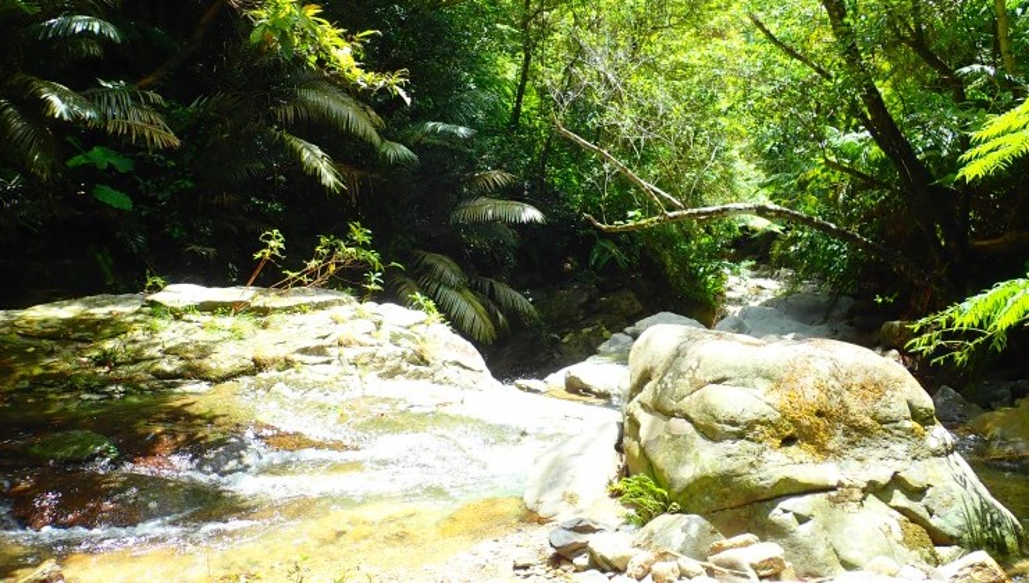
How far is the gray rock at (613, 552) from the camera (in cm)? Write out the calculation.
Edge pixels: (588, 550), (639, 550)
Real size ~ 21.3 cm
Apparent size = 639 - 588 = 51 px
Focal length ~ 710 px
Depth = focal length * real size / apparent size = 710 * 21.3 / 51 = 296.5 cm
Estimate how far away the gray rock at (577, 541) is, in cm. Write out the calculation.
Edge pixels: (556, 554), (597, 521)
Real size ~ 23.5 cm
Apparent size = sqrt((597 - 556)**2 + (554 - 521)**2) = 53 px
Depth = focal length * real size / apparent size = 710 * 23.5 / 53 = 314.8 cm
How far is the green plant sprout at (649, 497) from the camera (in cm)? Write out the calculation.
Edge pixels: (620, 478), (649, 522)
Real size ~ 25.6 cm
Apparent size = sqrt((649 - 620)**2 + (522 - 478)**2) = 53 px
Depth = focal length * real size / apparent size = 710 * 25.6 / 53 = 342.9 cm
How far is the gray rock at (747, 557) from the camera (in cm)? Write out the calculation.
Edge pixels: (708, 561), (784, 552)
Real size ~ 29.6 cm
Apparent size = sqrt((784 - 708)**2 + (561 - 552)**2) = 77 px
Depth = focal length * real size / apparent size = 710 * 29.6 / 77 = 272.9 cm
